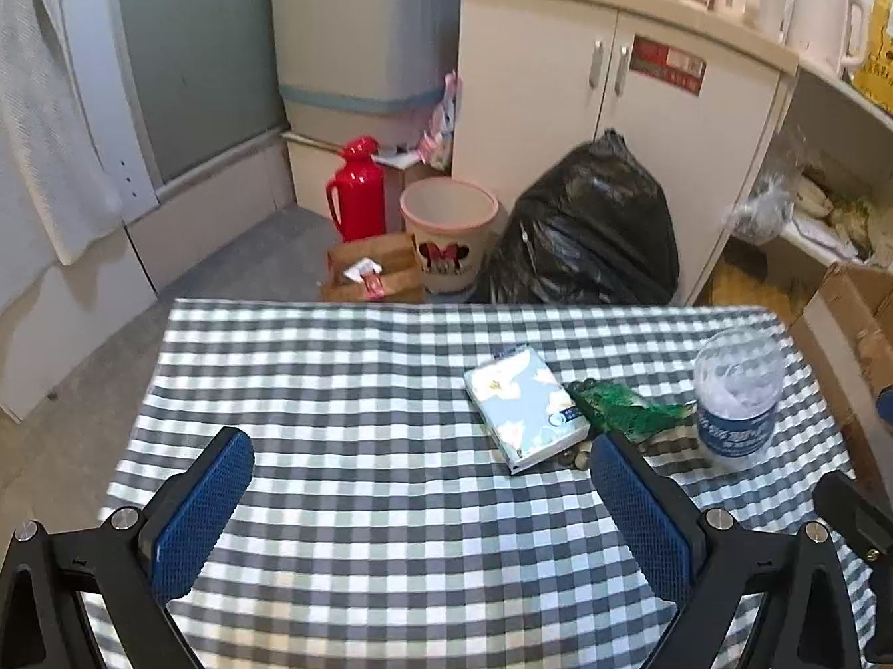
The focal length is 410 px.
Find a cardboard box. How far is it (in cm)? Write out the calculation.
Pixel: (397, 281)
Endpoints: (329, 267), (419, 267)
Size in the image = 419 − 329 = 90 px
Physical size ≈ 17.6 cm
Depth = focal length × physical size / size in the image = 410 × 17.6 / 90 = 80.2 cm
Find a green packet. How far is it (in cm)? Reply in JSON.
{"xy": [608, 404], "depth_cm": 21.1}
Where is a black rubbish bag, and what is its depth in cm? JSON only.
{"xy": [589, 236], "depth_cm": 74.3}
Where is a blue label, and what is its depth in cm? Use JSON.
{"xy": [730, 437], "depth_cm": 18.3}
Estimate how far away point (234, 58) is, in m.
0.907
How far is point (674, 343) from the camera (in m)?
0.296
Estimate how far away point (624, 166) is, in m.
0.671
